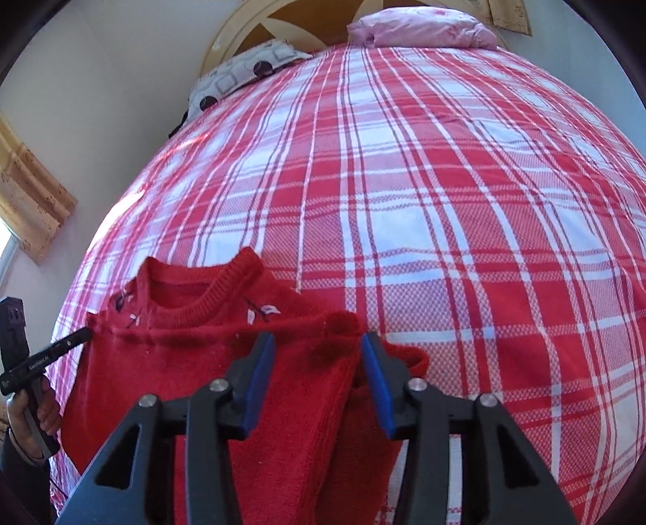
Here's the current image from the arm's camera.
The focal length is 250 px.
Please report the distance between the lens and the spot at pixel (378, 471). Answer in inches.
4 inches
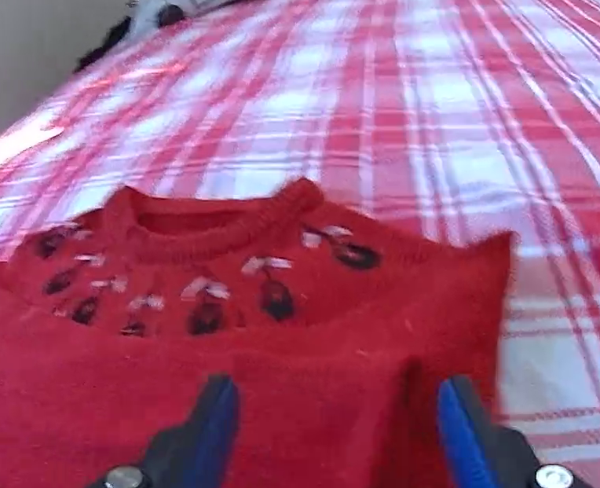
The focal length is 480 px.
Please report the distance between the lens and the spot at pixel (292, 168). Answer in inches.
15 inches
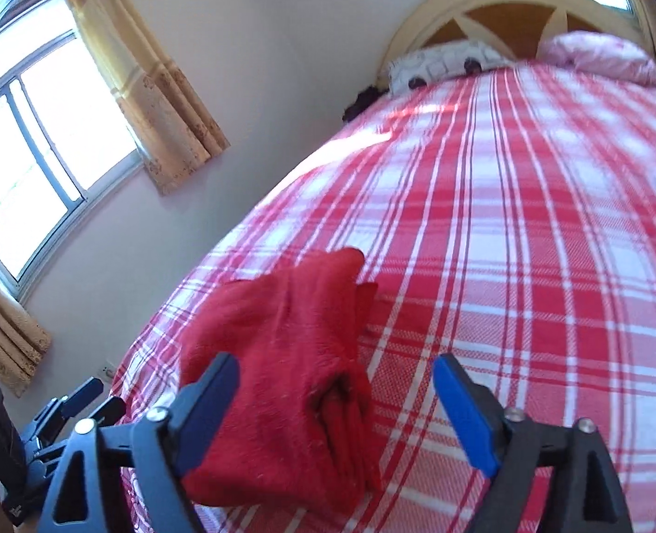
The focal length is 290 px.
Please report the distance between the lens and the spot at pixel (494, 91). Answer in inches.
26 inches
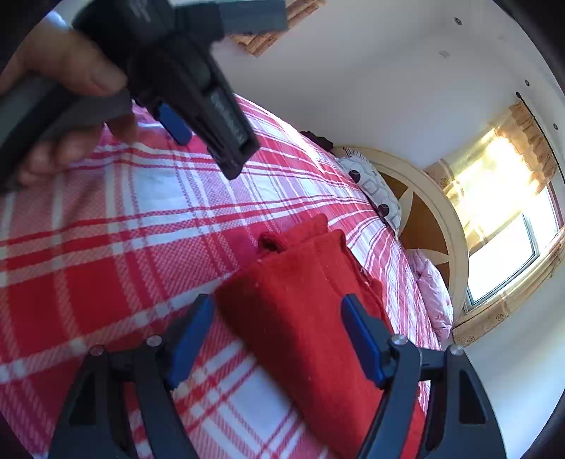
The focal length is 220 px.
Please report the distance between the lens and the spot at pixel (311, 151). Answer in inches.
27 inches
